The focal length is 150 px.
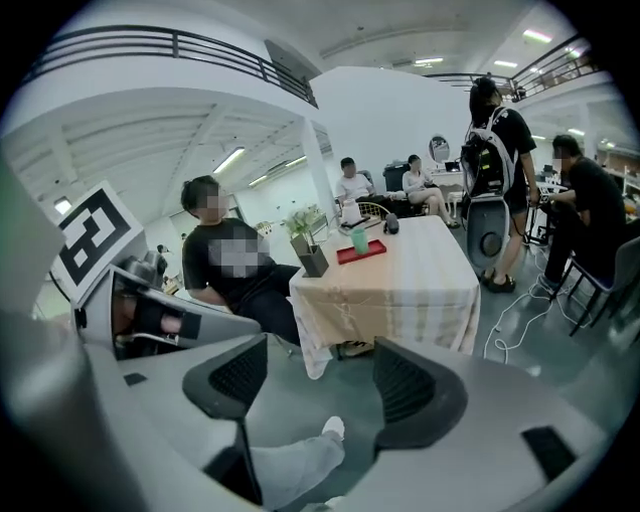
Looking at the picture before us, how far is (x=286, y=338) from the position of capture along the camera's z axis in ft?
2.052

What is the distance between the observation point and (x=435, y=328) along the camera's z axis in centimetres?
35.2

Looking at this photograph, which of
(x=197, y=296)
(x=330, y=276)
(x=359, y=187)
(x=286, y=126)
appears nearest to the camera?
(x=330, y=276)

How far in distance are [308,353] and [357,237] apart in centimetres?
54.7

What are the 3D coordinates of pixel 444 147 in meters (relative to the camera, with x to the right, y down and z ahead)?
(2.580, -2.276, 2.240)

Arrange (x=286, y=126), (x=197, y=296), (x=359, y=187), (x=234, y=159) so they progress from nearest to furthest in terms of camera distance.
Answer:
(x=197, y=296) < (x=359, y=187) < (x=286, y=126) < (x=234, y=159)

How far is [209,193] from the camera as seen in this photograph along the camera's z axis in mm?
657

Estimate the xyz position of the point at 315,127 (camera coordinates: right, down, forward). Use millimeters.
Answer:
(-102, -2993, 2921)

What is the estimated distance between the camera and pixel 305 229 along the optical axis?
2.002 feet

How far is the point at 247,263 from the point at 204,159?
3.361 metres

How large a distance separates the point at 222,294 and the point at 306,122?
3.078 meters

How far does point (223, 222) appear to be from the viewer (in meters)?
0.802

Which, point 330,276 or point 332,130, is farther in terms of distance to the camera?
point 332,130

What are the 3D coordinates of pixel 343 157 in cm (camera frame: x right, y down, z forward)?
(53.0, -221.4, 305.0)

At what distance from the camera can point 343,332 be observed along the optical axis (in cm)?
58.4

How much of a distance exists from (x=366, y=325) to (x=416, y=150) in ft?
11.786

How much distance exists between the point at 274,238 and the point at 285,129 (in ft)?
9.401

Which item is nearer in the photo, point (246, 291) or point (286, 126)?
point (246, 291)

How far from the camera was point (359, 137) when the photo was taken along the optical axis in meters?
2.736

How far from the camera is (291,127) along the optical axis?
2760 millimetres

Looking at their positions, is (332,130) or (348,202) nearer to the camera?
(348,202)

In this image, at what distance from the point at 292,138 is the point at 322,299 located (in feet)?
13.944

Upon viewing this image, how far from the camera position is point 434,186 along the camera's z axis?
6.294 feet
